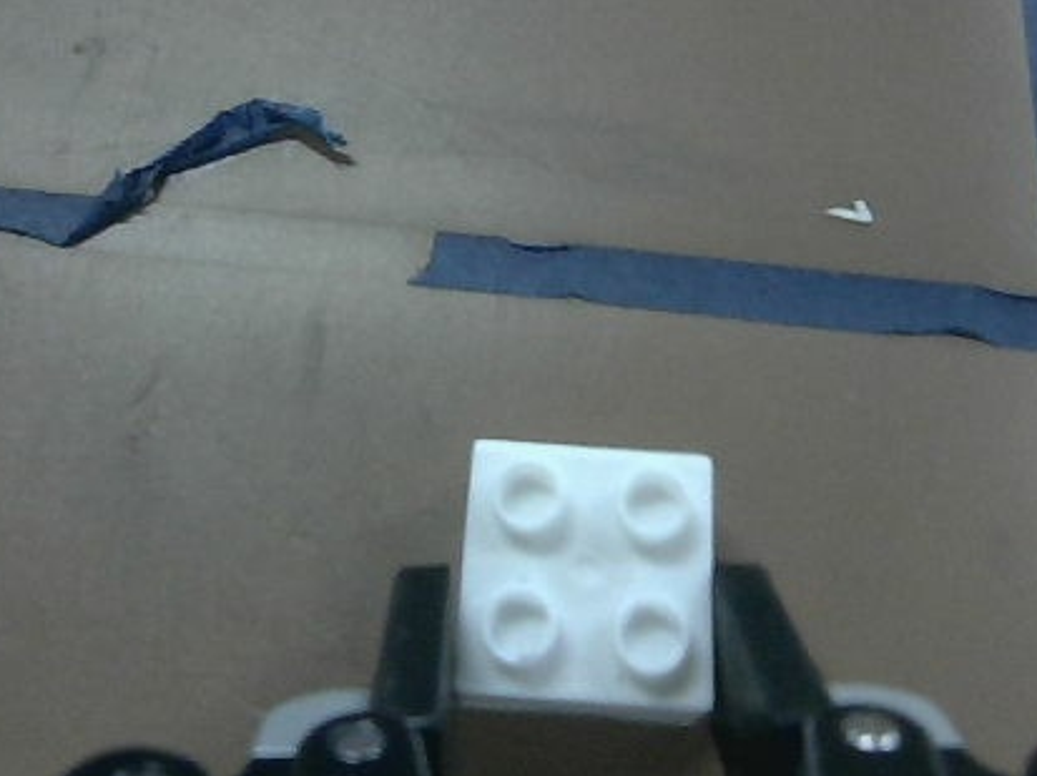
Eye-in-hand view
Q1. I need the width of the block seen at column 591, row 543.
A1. 3.0 centimetres

